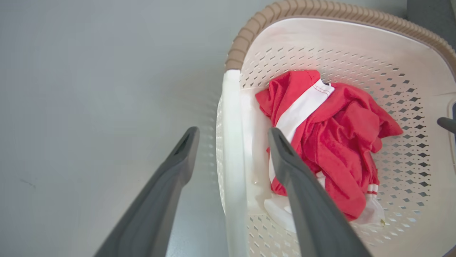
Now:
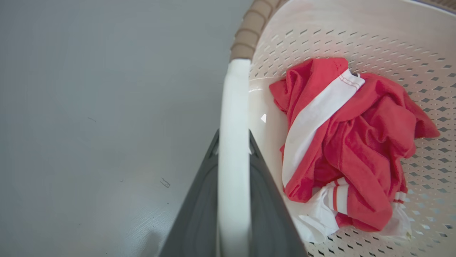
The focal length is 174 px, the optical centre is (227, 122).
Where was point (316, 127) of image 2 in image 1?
moved
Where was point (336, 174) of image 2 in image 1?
moved
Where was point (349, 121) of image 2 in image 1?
moved
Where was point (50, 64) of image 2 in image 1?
out of view
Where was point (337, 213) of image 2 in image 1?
out of view
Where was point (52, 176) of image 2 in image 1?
out of view
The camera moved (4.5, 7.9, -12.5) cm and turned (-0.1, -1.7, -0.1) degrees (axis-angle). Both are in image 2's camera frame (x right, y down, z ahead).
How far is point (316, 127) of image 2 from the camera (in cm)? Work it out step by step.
Same point in image 1: it moved, so can't triangulate
Depth by eye: about 16.4 cm
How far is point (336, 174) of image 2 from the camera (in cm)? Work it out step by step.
Same point in image 1: it moved, so can't triangulate
Depth by eye: about 18.0 cm
